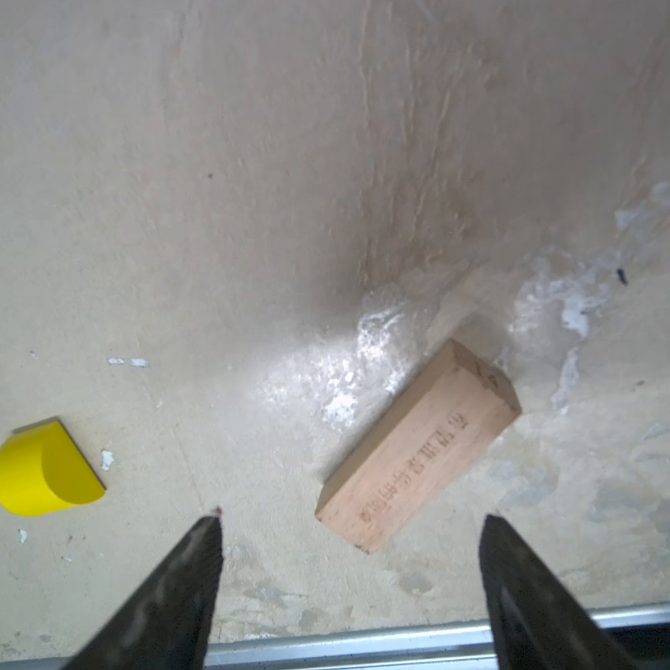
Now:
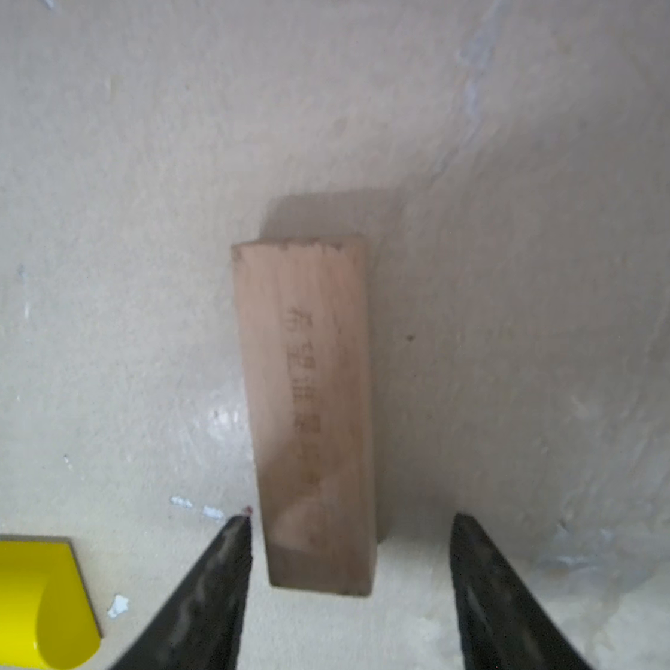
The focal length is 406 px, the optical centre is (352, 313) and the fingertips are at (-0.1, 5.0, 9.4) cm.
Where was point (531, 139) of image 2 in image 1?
out of view
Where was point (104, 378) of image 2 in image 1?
[33, 281]
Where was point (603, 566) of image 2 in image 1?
[404, 312]
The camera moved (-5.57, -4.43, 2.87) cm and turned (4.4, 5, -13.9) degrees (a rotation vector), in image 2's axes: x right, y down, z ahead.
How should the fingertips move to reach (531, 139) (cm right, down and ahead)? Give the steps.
Match in image 1: out of view, so can't triangulate
Estimated depth ≈ 7.7 cm
Right of the camera ≈ 3.4 cm
Down from the camera ≈ -3.1 cm
From the fingertips = (right, down, depth) - fingertips = (3.4, -3.1, 7.7) - (-0.1, 5.0, 9.4) = (3.5, -8.1, -1.7) cm
Between the fingers? no
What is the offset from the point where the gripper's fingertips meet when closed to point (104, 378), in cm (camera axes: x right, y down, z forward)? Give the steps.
Match in image 1: (33, 281)
Lens distortion: small
Corrected for the turn = (33, 281) rotated by (-4.4, -5, 13.9) degrees = (-9, 226)
Parallax in y = 226 - 378 = -152 px
Pixels from centre = 226 - 313 = -87 px
Depth = (focal length · move down - pixels from centre · move ahead) / parallax = (406 · (-4.43) - (-87) · 2.87) / (-152) = (-1798.58 - (-249.69)) / (-152) = -1548.89 / (-152) = 10.2 cm
Right of the camera = (x - centre x) · depth / focal length = (104 - 352) · 10.2 / 406 = -6.2 cm
Down from the camera = (y - centre y) · depth / focal length = (378 - 313) · 10.2 / 406 = 1.6 cm
From the fingertips = (right, down, depth) - fingertips = (-6.2, 1.6, 10.2) - (-0.1, 5.0, 9.4) = (-6.1, -3.4, 0.8) cm
Between the fingers? no
